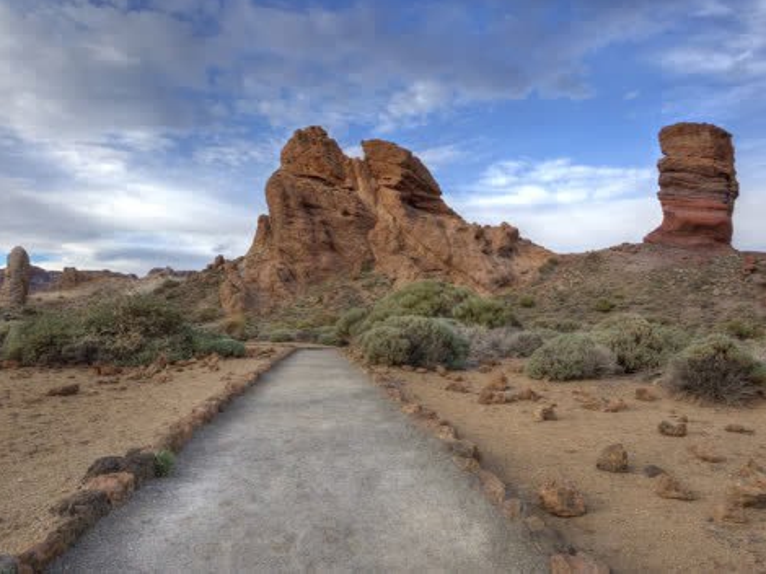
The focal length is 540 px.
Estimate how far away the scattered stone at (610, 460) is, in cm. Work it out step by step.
Endpoints: (594, 463), (629, 463)
True size ~ 33.0 cm
Size in pixels = 629 - 594 = 35 px
Distance = focal length * true size / size in pixels = 540 * 33.0 / 35 = 509.1 cm
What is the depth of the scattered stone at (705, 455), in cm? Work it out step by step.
Endpoints: (689, 447), (725, 461)
True size ~ 38.8 cm
Size in pixels = sqrt((725 - 689)**2 + (461 - 447)**2) = 39 px
Distance = focal length * true size / size in pixels = 540 * 38.8 / 39 = 537.2 cm
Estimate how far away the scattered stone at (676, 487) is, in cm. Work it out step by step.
Endpoints: (654, 487), (695, 494)
True size ~ 34.3 cm
Size in pixels = sqrt((695 - 654)**2 + (494 - 487)**2) = 42 px
Distance = focal length * true size / size in pixels = 540 * 34.3 / 42 = 441.0 cm
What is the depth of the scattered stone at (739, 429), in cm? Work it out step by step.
Endpoints: (724, 427), (754, 430)
True size ~ 38.2 cm
Size in pixels = sqrt((754 - 724)**2 + (430 - 427)**2) = 30 px
Distance = focal length * true size / size in pixels = 540 * 38.2 / 30 = 687.6 cm
